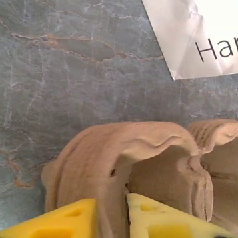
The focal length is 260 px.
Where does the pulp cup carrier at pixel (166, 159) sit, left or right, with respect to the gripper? Right
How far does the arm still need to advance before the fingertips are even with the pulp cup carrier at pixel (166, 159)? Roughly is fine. 8cm
